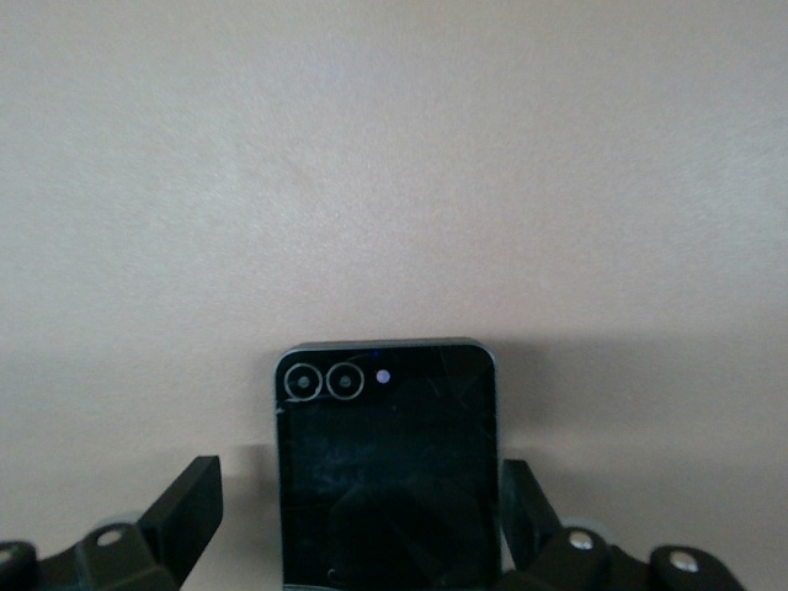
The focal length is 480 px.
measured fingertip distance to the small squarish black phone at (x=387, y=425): 2.5 cm
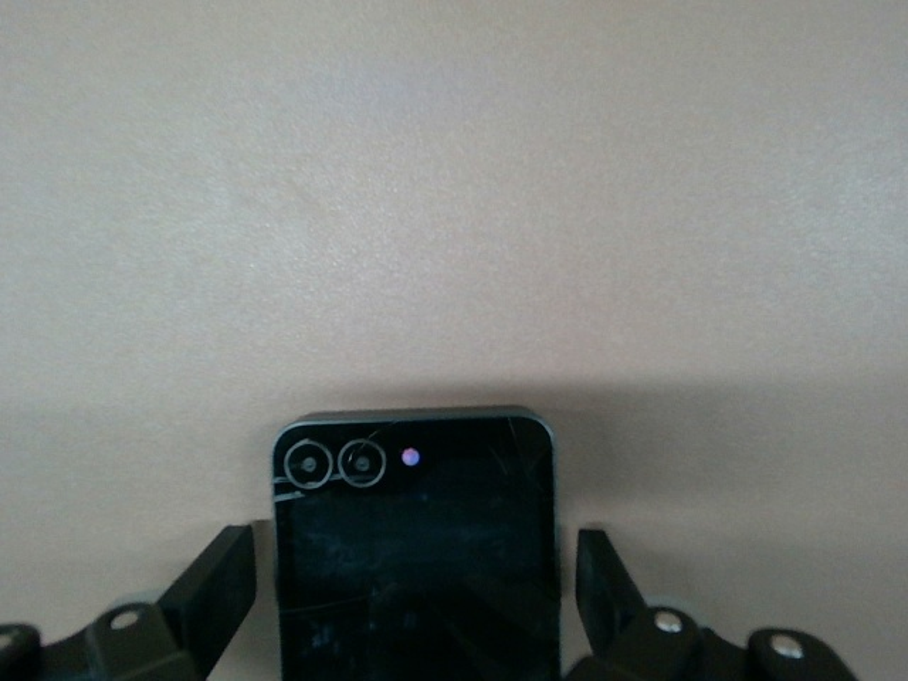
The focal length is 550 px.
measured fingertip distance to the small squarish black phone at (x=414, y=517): 3.3 cm
